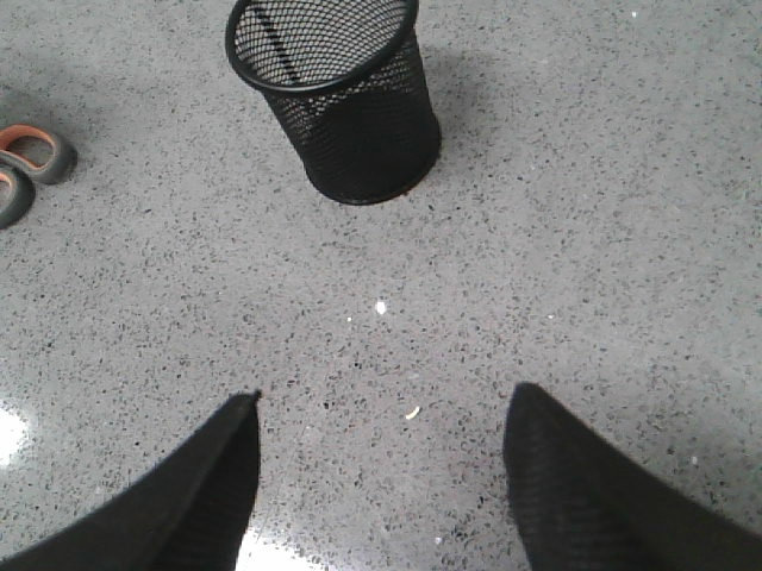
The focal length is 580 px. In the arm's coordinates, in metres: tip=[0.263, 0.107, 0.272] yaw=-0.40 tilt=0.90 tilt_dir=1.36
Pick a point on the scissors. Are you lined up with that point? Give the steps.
Scissors: at (19, 171)
Spot straight below the gripper: (476, 521)
Offset right in the picture ≈ -0.273 m
Offset up in the picture ≈ 0.228 m
Picture right, in the arm's axes = (cos(yaw), sin(yaw)) = (cos(-0.40), sin(-0.40)) = (0.921, -0.389)
Picture up, in the arm's axes = (-sin(yaw), cos(yaw)) = (0.389, 0.921)
Move = offset right × picture right + offset up × picture up = -0.273 × (0.921, -0.389) + 0.228 × (0.389, 0.921) = (-0.163, 0.316) m
Target = tip + move = (0.263, 0.107) + (-0.163, 0.316) = (0.100, 0.423) m
Length of the move = √((-0.163)² + 0.316²) = 0.356 m
Lined up (within 0.02 m)? 0.356 ≥ 0.02, so no
